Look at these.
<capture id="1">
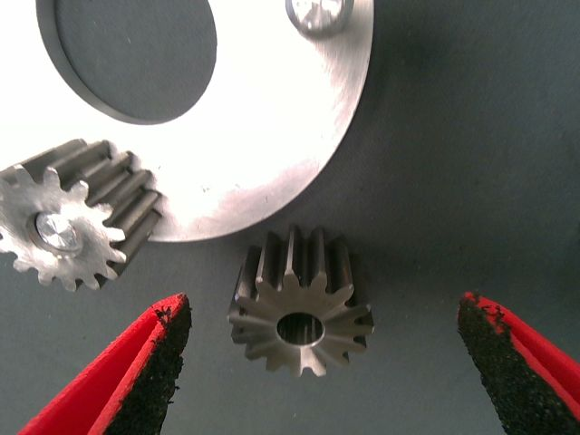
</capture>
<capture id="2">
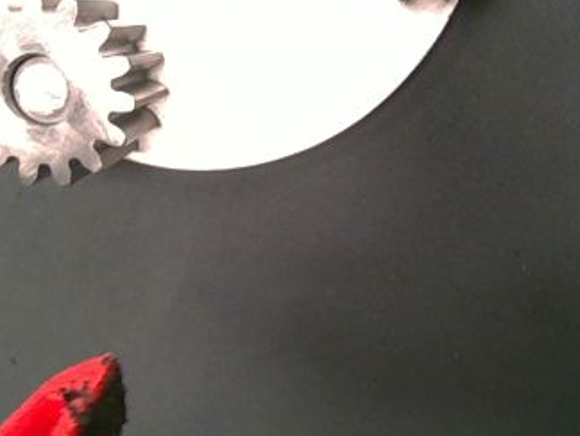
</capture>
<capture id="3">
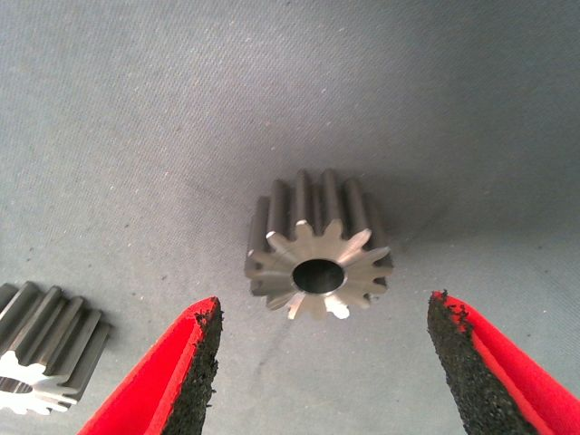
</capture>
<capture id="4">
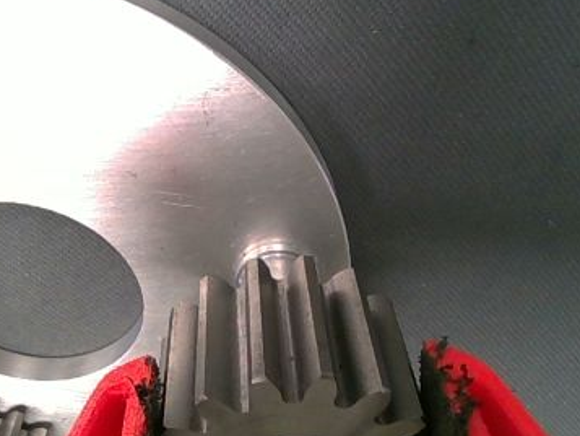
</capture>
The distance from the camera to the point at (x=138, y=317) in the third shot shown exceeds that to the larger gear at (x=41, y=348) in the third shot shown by 2.5 centimetres.
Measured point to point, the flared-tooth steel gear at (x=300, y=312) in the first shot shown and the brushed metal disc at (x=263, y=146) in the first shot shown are 6.1 centimetres apart.
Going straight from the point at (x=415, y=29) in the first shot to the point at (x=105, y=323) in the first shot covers 17.4 centimetres.
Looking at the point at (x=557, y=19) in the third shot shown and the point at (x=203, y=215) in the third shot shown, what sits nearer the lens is the point at (x=557, y=19) in the third shot shown.
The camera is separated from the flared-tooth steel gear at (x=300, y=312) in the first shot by 12.7 centimetres.
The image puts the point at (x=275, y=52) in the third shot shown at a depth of 8.5 centimetres.
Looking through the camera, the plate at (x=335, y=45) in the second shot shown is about 16.8 centimetres away.
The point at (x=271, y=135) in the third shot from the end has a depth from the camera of 17.5 centimetres.
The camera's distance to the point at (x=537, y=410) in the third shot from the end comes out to 20.0 centimetres.
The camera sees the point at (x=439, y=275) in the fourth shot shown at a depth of 14.1 centimetres.
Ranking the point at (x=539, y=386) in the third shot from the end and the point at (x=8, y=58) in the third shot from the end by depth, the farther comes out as the point at (x=539, y=386) in the third shot from the end.
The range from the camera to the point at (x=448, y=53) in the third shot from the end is 17.3 centimetres.
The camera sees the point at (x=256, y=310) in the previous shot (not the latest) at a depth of 14.7 centimetres.
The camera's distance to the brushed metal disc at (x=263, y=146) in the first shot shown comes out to 11.2 centimetres.
